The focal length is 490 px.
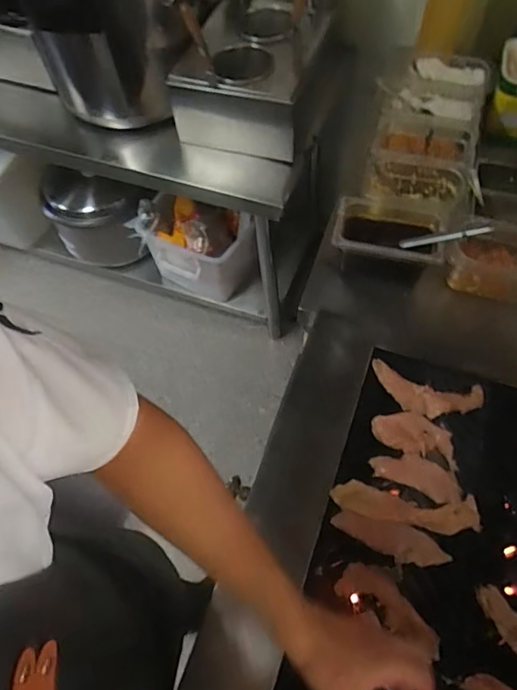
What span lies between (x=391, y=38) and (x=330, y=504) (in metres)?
1.261

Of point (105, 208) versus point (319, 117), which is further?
point (105, 208)

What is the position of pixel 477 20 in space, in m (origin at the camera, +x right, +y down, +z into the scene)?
(0.421, -0.622, 0.938)

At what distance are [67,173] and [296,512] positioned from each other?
1.258m

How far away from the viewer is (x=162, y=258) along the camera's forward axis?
1.514 m

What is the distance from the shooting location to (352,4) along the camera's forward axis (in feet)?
4.085

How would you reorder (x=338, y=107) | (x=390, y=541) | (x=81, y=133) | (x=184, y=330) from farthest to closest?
(x=184, y=330) > (x=338, y=107) > (x=81, y=133) > (x=390, y=541)

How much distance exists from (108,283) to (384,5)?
1.241m

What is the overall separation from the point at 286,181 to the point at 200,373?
850 millimetres

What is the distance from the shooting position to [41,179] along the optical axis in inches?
58.34

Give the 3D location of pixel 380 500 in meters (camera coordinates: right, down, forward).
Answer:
(0.159, 0.203, 0.635)

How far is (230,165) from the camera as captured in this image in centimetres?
111.0

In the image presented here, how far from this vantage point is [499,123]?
951 millimetres

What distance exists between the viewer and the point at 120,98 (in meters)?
1.249

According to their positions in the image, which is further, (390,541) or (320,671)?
(390,541)

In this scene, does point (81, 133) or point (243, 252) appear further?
point (243, 252)

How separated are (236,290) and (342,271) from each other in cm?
92.3

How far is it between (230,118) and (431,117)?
450mm

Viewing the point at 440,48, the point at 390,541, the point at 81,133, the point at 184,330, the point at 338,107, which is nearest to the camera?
the point at 390,541

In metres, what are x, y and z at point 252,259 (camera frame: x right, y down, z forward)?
(-0.019, -0.284, 1.626)

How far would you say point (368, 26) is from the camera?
1.300 m

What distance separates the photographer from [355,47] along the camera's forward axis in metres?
1.355

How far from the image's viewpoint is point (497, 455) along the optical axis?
0.682 m
